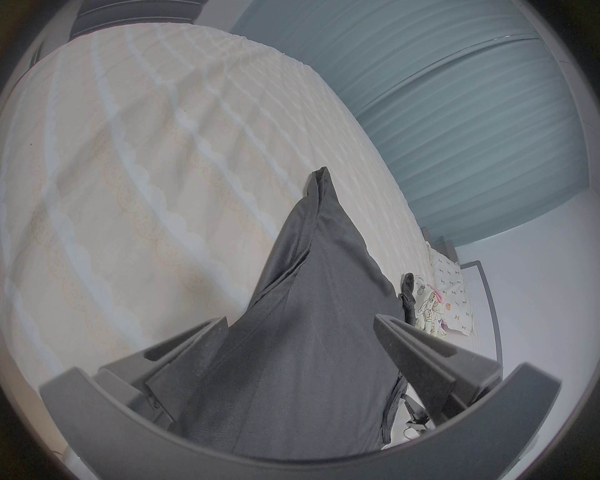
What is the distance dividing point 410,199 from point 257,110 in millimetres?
1570

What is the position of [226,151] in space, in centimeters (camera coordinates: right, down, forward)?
(-8.3, -10.2, 16.3)

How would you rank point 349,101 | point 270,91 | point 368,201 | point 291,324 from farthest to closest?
point 349,101 > point 368,201 > point 270,91 > point 291,324

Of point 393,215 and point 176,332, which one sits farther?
point 393,215

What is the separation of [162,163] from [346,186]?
0.331 meters

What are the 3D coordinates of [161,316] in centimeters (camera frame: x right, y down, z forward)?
(-9.7, 5.4, 8.6)

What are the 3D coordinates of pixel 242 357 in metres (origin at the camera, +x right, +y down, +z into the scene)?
(-0.046, 0.095, 0.110)

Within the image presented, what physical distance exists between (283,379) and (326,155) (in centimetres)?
39.1

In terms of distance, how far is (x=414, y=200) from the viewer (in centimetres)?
130.4

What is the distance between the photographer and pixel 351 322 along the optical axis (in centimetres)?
21.6

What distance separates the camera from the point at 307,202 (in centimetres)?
21.7

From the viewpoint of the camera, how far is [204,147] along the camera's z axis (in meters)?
0.145

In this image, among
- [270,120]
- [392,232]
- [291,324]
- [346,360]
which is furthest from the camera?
[392,232]

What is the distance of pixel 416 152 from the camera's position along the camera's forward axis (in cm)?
105.3

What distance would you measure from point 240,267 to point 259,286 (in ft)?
0.082

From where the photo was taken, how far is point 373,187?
50.7cm

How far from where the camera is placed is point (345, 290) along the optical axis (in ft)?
0.744

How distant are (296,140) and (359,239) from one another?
0.214 m

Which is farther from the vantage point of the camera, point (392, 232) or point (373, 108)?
point (373, 108)

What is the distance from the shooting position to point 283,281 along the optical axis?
0.530ft

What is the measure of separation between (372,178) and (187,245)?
0.594 m

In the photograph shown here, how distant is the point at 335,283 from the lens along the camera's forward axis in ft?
0.710

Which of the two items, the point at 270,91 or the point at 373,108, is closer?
the point at 270,91
